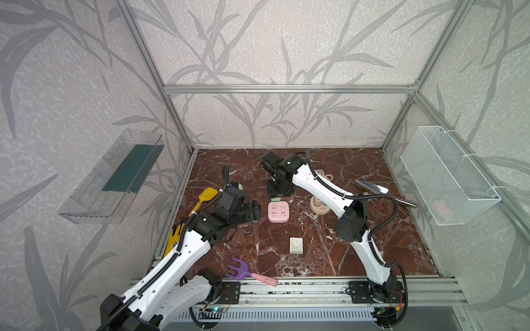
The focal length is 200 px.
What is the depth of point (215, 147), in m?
1.275
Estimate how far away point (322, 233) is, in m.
0.901
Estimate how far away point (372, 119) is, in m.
1.141
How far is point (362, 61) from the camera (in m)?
0.899
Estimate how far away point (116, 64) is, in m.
0.716
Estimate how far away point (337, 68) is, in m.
0.923
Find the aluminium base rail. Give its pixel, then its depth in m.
(421, 293), 0.767 m
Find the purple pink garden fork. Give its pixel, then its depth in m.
(243, 273), 0.780 m
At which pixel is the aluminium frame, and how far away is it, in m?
(420, 291), 0.769 m
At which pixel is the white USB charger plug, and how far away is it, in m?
(296, 244), 0.844 m
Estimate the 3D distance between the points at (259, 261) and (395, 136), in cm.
99.8
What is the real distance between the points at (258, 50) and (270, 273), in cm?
91.6
